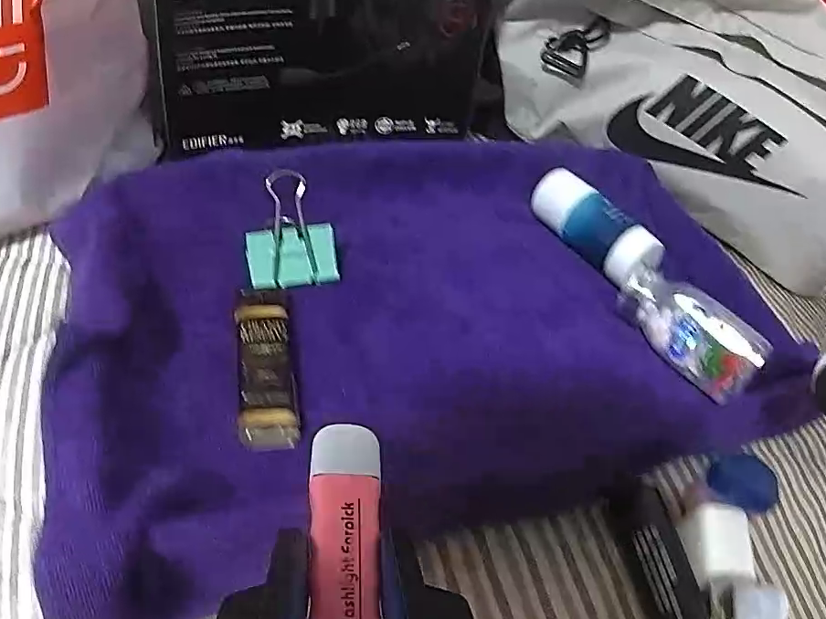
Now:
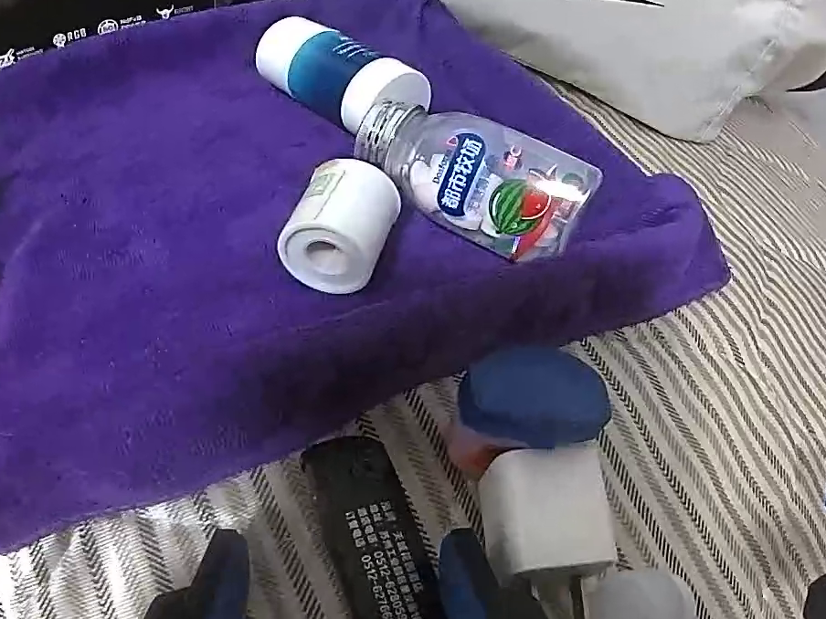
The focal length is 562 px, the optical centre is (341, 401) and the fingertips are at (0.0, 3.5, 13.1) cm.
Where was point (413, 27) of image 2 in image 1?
[634, 189]
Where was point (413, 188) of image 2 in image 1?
[650, 331]
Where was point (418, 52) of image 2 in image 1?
[648, 217]
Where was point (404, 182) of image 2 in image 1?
[644, 325]
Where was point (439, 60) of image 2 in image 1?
[658, 224]
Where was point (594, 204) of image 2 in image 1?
[764, 365]
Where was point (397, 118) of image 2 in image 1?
[650, 280]
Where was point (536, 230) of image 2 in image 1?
[725, 376]
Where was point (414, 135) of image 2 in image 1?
[658, 295]
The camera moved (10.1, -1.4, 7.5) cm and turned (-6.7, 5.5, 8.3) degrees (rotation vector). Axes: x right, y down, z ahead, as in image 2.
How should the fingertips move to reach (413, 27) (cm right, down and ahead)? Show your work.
Same point in image 1: (634, 189)
Lens distortion: too large to triangulate
Depth ≈ 23.1 cm
Right of the camera ≈ 3.6 cm
Down from the camera ≈ -18.5 cm
From the fingertips = (right, down, depth) - fingertips = (3.6, -18.5, 23.1) - (0.0, 3.5, 13.1) = (3.6, -22.0, 10.0) cm
Would closing now pinch that exact spot? no
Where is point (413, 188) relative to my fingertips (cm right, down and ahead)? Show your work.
Same point in image 1: (650, 331)
Lens distortion: too large to triangulate
Depth ≈ 17.5 cm
Right of the camera ≈ 2.4 cm
Down from the camera ≈ -7.1 cm
From the fingertips = (right, down, depth) - fingertips = (2.4, -7.1, 17.5) - (0.0, 3.5, 13.1) = (2.4, -10.6, 4.4) cm
Would closing now pinch that exact spot? no
